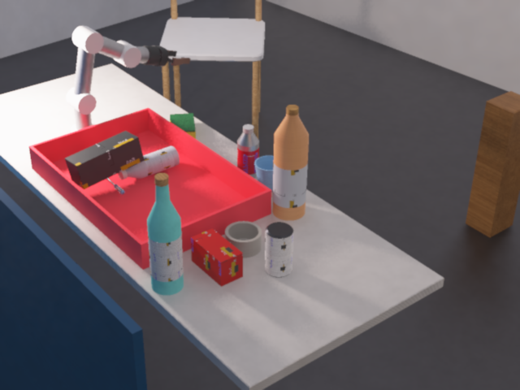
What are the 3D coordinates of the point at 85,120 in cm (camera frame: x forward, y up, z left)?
(258.0, 22.3, 52.3)

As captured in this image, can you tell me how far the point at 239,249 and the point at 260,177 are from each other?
311 millimetres

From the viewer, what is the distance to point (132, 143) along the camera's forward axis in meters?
2.348

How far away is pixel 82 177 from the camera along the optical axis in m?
2.286

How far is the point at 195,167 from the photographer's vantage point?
2.486 metres

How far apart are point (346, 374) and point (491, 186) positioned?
98.4 centimetres

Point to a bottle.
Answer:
[248,150]

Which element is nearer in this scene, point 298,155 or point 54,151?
point 298,155

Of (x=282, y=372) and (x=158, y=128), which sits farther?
(x=158, y=128)

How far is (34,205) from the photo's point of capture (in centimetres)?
342.1

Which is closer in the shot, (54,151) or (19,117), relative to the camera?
(54,151)

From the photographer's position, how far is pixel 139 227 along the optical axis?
7.315ft

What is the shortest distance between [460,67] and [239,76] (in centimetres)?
116.3

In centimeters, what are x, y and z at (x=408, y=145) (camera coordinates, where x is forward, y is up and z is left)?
(386.9, 22.1, -66.7)

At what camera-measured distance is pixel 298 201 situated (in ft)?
7.359

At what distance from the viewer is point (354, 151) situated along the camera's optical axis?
3.819 m

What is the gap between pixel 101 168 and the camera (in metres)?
2.313

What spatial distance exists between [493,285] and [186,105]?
1813 mm
